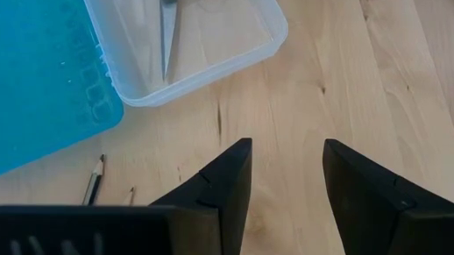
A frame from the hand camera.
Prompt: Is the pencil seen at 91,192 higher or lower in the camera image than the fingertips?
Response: lower

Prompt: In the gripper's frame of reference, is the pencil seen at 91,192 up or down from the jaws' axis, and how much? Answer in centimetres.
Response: 8.3 down

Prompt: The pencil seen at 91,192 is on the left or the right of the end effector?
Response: left

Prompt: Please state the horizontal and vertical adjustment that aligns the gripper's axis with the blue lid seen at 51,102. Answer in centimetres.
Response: 18.1 to the left, 2.1 down

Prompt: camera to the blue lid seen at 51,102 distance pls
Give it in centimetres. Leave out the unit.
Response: 22.6

